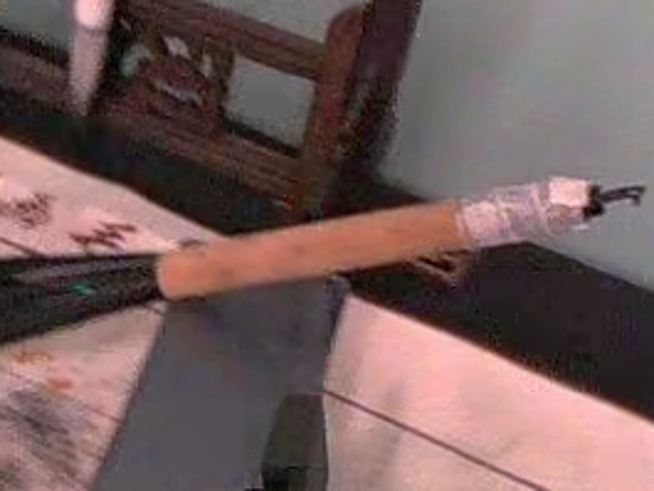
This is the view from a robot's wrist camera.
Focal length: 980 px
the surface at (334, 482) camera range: 314 mm
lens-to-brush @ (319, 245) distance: 253 mm
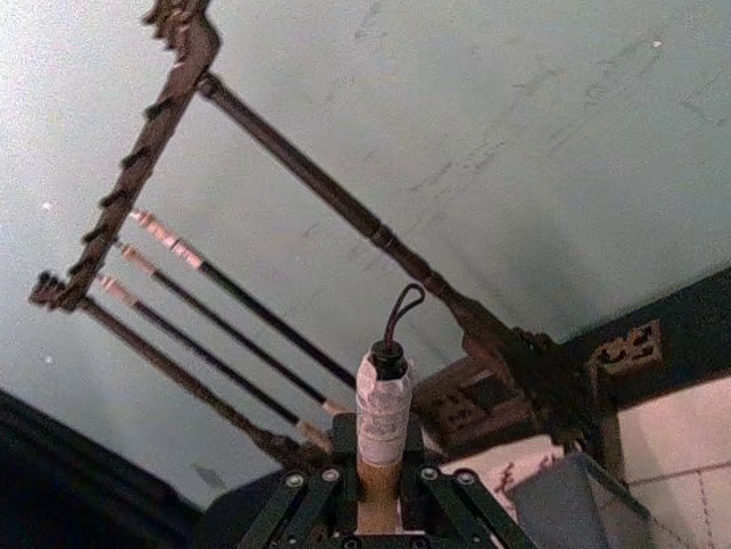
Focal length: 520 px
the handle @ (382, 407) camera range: 140 mm
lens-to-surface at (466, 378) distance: 341 mm
